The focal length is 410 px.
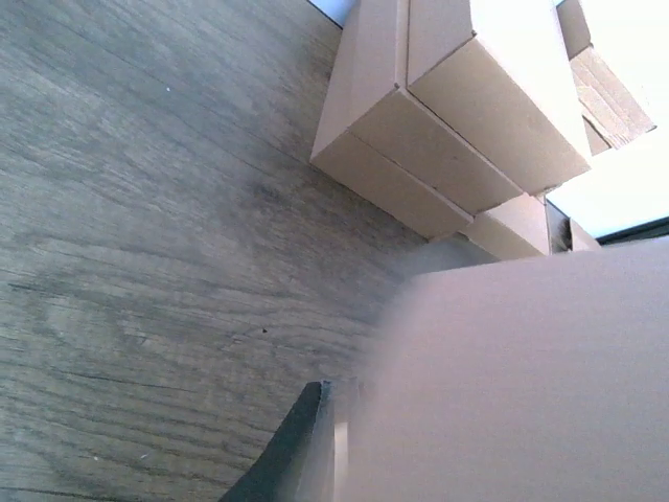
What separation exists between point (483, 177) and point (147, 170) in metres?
0.290

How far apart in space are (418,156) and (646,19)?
389 mm

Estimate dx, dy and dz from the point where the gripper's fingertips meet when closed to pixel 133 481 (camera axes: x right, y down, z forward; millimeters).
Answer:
(-120, 97, 139)

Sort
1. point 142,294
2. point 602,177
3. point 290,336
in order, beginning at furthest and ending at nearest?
1. point 602,177
2. point 290,336
3. point 142,294

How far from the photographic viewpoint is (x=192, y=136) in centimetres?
33.0

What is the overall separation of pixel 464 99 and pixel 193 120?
0.217m

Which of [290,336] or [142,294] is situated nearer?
[142,294]

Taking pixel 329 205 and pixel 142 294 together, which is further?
pixel 329 205

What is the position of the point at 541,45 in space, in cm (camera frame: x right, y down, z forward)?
(18.9, -19.4, 37.7)

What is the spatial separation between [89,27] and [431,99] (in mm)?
263

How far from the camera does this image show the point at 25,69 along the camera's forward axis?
0.267m

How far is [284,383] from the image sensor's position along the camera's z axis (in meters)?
0.314

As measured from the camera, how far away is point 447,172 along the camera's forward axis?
38.5cm

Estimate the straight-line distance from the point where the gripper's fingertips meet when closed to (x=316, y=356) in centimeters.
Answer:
25.0

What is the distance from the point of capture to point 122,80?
30.7cm

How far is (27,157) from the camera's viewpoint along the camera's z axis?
0.825 feet

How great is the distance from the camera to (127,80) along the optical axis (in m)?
0.310

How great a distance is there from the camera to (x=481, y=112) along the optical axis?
321 mm

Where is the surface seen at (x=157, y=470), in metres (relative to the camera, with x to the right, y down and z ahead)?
(-0.109, 0.129, 0.244)

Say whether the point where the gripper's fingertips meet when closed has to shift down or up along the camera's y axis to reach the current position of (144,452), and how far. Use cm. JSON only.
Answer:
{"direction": "down", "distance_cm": 8.3}

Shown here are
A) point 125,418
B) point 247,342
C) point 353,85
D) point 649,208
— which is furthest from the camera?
point 649,208

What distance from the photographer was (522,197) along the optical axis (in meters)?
0.568

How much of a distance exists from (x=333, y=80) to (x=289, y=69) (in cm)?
5.1

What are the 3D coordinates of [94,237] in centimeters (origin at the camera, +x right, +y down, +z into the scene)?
(-15.7, -1.1, 26.1)

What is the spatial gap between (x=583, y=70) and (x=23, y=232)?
21.66 inches

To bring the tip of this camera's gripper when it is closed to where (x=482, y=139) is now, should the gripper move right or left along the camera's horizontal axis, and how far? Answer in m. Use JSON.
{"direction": "right", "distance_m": 0.121}

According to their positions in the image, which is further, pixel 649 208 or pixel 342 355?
pixel 649 208
